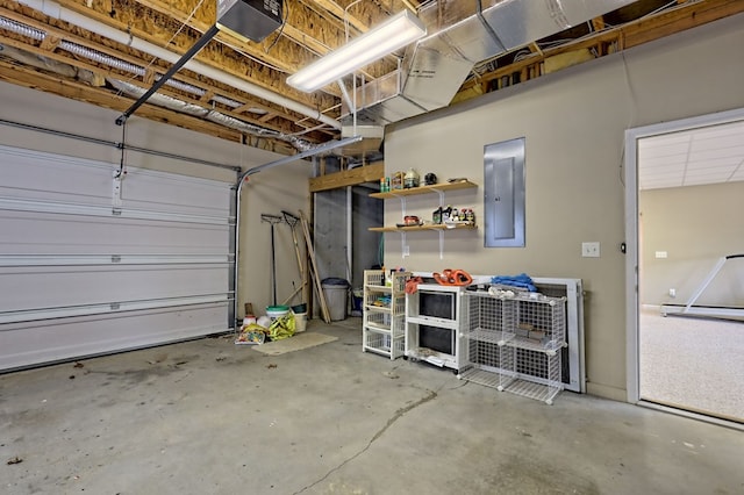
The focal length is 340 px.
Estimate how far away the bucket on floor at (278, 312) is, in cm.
493.0
